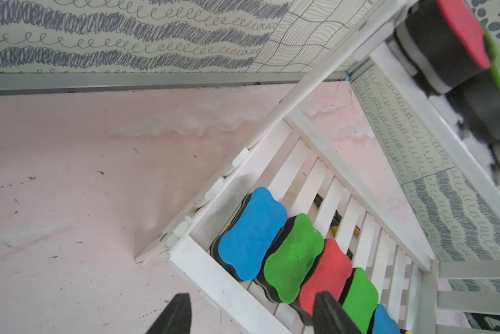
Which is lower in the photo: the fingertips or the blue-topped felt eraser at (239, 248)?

the fingertips

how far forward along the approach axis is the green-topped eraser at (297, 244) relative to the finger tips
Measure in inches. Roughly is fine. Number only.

4

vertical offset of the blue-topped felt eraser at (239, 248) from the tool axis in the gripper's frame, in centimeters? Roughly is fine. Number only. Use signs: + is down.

4

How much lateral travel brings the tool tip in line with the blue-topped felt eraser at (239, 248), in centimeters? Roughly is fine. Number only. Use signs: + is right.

-1

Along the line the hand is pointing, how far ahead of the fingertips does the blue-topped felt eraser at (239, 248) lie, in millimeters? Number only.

77

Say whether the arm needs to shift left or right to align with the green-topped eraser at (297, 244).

right

